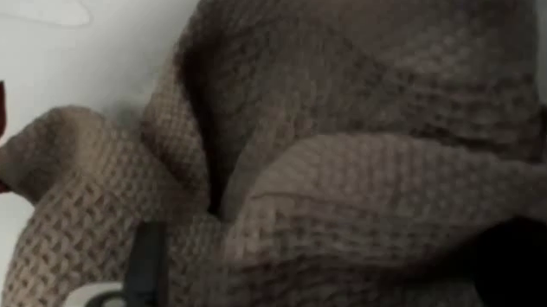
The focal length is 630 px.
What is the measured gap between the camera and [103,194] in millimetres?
161

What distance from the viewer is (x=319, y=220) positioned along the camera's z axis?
0.415 feet

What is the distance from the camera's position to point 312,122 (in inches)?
5.97

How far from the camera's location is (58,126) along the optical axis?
6.76 inches

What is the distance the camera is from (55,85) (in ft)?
0.550

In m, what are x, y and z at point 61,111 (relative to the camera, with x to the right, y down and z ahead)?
(-0.059, -0.012, 0.172)

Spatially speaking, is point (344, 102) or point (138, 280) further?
point (344, 102)

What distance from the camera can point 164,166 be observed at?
0.570ft

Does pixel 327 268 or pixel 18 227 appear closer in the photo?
pixel 327 268

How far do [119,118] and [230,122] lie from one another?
0.036 meters

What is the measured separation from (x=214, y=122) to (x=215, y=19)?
0.095ft

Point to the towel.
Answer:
(381, 191)

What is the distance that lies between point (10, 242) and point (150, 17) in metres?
0.077

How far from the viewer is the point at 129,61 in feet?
0.582

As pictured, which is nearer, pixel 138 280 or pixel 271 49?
pixel 138 280

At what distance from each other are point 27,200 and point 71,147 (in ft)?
0.088

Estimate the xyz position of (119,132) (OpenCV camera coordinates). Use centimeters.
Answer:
(-4.2, -0.6, 17.0)

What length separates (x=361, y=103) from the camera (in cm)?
14.6
